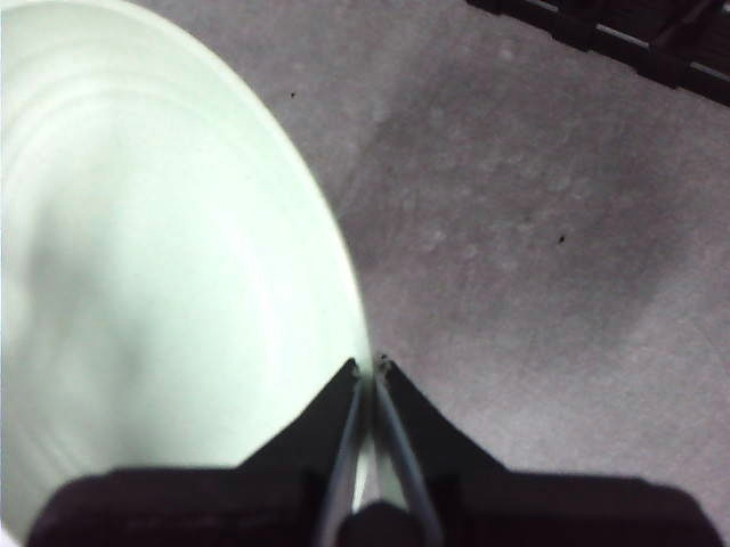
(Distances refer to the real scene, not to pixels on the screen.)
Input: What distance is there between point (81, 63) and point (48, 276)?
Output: 0.085 meters
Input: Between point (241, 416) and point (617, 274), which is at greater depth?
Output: Point (617, 274)
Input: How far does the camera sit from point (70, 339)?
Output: 0.204 meters
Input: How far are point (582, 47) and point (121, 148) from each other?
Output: 0.266 meters
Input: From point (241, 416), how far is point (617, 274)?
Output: 0.232 meters
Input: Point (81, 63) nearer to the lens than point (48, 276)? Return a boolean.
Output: True
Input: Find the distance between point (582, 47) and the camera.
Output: 0.311 meters
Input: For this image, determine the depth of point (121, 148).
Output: 0.183 meters
